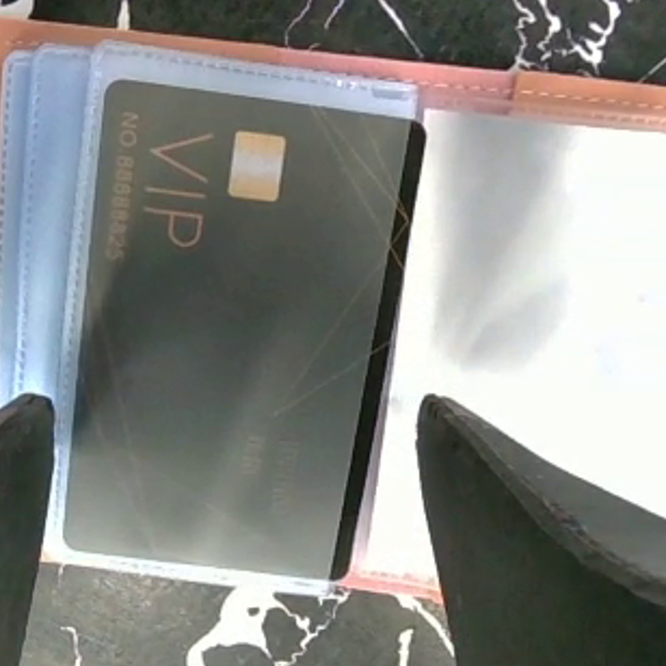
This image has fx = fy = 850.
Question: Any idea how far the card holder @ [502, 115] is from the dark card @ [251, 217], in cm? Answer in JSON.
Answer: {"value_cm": 4.8}

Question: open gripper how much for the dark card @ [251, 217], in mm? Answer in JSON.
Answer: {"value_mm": 53}

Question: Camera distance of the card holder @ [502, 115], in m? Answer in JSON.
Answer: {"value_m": 0.148}

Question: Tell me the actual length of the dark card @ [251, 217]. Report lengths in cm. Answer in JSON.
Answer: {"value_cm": 8.7}

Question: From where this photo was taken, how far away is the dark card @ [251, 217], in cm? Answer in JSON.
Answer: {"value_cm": 14.3}

